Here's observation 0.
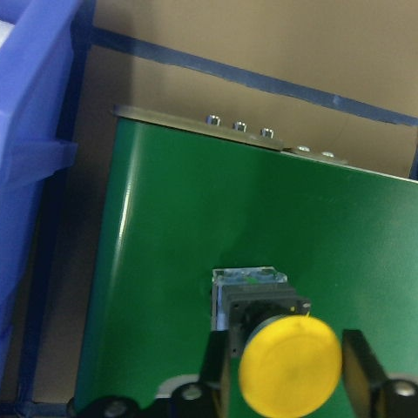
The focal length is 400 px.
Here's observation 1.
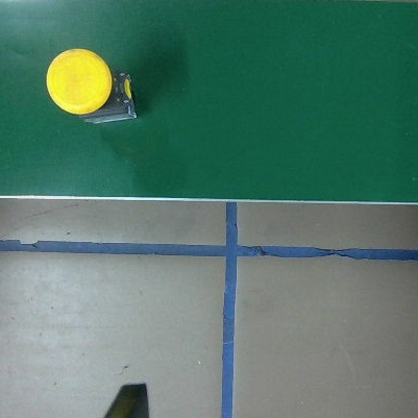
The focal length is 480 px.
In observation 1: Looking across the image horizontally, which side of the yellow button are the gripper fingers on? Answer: right
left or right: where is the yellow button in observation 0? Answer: right
